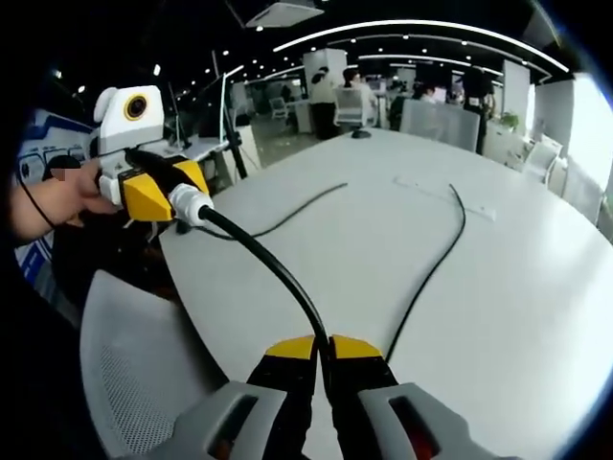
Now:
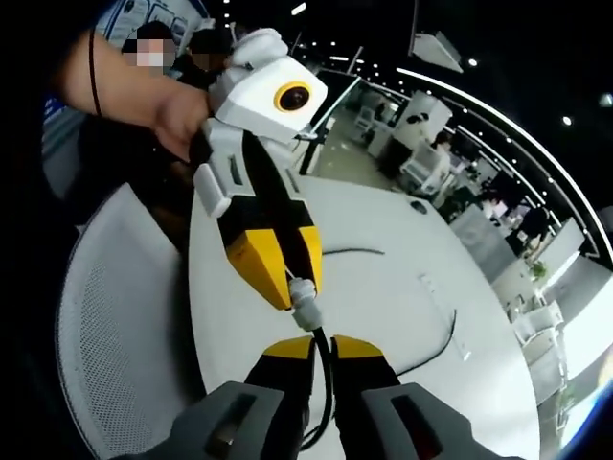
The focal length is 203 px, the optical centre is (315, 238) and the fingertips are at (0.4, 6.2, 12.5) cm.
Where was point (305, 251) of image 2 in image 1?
[181, 174]
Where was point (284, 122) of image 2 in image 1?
[141, 125]
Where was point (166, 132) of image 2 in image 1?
[88, 198]
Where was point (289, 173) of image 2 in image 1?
[166, 150]
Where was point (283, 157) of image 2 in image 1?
[157, 146]
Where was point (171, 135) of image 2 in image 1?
[91, 195]
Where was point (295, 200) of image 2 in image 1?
[169, 157]
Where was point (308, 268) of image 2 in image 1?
[186, 180]
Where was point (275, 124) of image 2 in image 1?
[136, 130]
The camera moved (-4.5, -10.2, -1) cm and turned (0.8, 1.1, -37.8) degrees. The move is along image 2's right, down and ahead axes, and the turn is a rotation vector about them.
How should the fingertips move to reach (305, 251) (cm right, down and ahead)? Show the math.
In image 1: (181, 174)
Lens distortion: too large to triangulate
Depth by eye ≈ 13.4 cm
Right of the camera = (x − centre x) × depth / focal length = (305 − 315) × 13.4 / 203 = -0.7 cm
Down from the camera = (y − centre y) × depth / focal length = (251 − 238) × 13.4 / 203 = 0.9 cm
From the fingertips = (right, down, depth) − fingertips = (-0.7, 0.9, 13.4) − (0.4, 6.2, 12.5) = (-1.1, -5.3, 0.9) cm
Between the fingers? no
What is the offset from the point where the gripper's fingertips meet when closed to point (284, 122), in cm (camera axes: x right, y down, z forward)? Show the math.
In image 1: (141, 125)
Lens distortion: too large to triangulate
Depth by eye ≈ 14.4 cm
Right of the camera ≈ -2.5 cm
Down from the camera ≈ -9.4 cm
From the fingertips = (right, down, depth) − fingertips = (-2.5, -9.4, 14.4) − (0.4, 6.2, 12.5) = (-2.9, -15.6, 1.9) cm
Between the fingers? no
